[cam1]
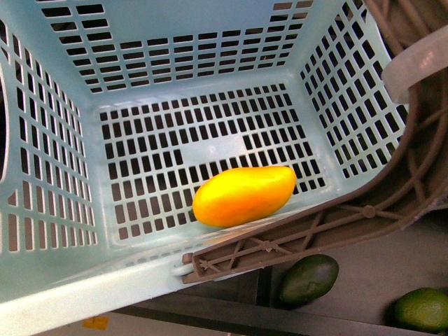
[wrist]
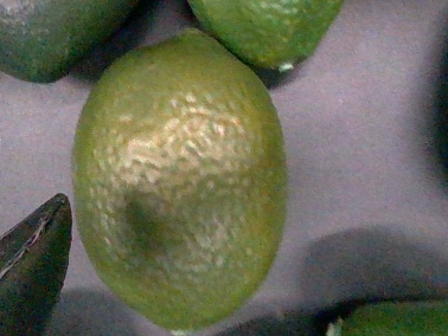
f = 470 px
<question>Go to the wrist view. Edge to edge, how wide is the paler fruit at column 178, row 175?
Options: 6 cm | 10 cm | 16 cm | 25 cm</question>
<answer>6 cm</answer>
